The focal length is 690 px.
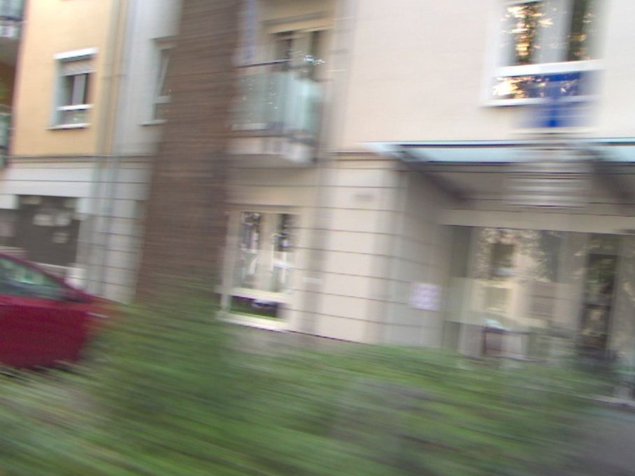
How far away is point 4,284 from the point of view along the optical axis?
8541 millimetres

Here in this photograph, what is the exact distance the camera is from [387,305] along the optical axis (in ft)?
33.6

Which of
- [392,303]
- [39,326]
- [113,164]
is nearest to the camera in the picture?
[39,326]

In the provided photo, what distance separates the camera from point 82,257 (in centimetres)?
1554

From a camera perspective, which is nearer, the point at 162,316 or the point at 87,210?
the point at 162,316

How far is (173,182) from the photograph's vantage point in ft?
12.3

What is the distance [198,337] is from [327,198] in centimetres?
760

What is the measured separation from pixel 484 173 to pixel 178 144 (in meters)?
6.33

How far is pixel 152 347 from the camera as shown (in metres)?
3.70

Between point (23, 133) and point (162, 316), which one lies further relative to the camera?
point (23, 133)

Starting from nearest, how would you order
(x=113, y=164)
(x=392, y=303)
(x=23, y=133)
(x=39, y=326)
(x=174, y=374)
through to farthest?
(x=174, y=374) → (x=39, y=326) → (x=392, y=303) → (x=113, y=164) → (x=23, y=133)

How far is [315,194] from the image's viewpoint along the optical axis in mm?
11325

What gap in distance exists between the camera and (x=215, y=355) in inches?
143

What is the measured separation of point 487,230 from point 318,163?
2.87 metres

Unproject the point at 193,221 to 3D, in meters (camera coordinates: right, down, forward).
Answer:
(-0.61, -0.07, 3.70)

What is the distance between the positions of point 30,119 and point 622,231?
44.9 ft

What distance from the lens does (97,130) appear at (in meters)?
15.7

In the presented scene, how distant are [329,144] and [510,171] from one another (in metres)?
3.22

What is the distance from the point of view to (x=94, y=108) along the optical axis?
51.8ft

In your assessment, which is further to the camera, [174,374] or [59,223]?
[59,223]

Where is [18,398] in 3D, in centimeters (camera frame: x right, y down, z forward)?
(-302, 161, 758)

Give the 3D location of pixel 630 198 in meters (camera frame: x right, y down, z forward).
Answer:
(4.18, -0.55, 8.82)

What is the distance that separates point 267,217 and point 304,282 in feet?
4.87
